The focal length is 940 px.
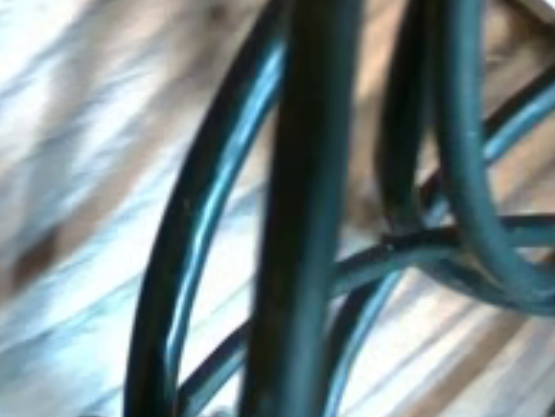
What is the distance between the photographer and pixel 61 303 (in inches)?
4.53

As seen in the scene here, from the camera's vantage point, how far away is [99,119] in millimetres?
111

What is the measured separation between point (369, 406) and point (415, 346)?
0.038ft

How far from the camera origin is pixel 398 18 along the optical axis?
0.129 metres

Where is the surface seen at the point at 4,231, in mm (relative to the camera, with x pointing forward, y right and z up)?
(108, -32, -3)

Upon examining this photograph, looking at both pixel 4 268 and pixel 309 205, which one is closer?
pixel 309 205

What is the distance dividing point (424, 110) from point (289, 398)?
7.1 centimetres

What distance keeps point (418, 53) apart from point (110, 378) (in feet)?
0.194

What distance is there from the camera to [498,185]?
0.487 feet

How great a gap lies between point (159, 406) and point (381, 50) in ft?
0.196

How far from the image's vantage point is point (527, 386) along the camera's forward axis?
16.5cm

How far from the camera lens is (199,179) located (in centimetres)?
10.2

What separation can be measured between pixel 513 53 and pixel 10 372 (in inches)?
3.37

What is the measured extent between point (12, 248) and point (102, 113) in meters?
0.019

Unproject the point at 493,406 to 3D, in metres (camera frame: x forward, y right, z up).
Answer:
(0.163, 0.035, -0.032)

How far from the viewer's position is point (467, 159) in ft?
0.309

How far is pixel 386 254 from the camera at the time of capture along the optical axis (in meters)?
0.131

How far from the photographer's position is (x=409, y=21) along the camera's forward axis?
0.127m

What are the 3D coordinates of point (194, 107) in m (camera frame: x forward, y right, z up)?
(0.117, -0.011, 0.013)
